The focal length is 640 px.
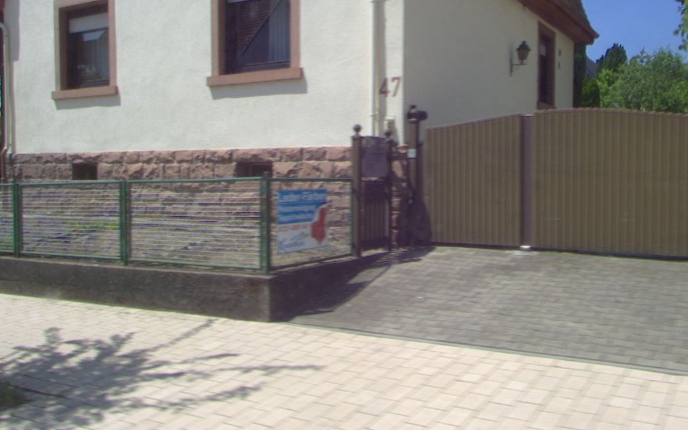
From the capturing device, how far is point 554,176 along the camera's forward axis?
709 centimetres

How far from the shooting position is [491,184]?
752 cm

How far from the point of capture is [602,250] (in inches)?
270

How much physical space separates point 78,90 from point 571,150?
8704 mm

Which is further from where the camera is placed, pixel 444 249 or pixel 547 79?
pixel 547 79

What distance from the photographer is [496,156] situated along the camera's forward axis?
7466 millimetres

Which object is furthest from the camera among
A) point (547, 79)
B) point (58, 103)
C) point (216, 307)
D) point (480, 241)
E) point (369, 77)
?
point (547, 79)

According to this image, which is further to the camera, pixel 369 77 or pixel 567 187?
pixel 369 77

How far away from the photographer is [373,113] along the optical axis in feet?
27.0

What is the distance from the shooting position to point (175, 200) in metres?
10.4

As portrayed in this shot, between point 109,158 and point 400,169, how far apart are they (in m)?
5.69

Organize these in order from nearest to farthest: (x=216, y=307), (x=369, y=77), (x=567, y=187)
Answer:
(x=216, y=307)
(x=567, y=187)
(x=369, y=77)

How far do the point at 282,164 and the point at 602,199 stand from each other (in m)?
4.39

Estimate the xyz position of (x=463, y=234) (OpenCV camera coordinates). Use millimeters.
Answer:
(1461, 225, 7721)

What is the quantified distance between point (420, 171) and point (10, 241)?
5.40m

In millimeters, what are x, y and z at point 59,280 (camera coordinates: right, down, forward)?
(-3318, 732, 7671)

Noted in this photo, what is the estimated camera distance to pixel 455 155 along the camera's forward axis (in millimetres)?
7740

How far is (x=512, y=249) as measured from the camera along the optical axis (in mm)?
7419

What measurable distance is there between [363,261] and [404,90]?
7.27 feet

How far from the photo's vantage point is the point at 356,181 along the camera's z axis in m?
7.31

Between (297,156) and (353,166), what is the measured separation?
93 centimetres

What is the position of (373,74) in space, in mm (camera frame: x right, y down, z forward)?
(381, -1738, 8205)
